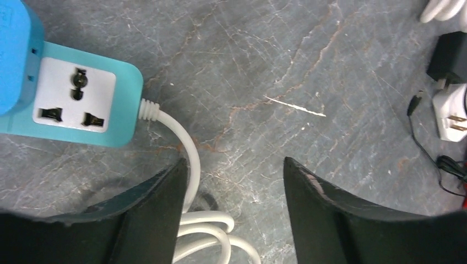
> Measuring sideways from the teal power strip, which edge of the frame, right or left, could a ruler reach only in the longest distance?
Right.
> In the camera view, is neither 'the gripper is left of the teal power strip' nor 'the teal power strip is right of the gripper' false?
No.
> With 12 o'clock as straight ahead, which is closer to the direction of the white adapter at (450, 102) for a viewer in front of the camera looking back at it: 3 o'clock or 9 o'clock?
9 o'clock.
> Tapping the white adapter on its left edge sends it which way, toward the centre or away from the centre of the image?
Away from the centre.
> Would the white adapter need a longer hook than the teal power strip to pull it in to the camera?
Yes.
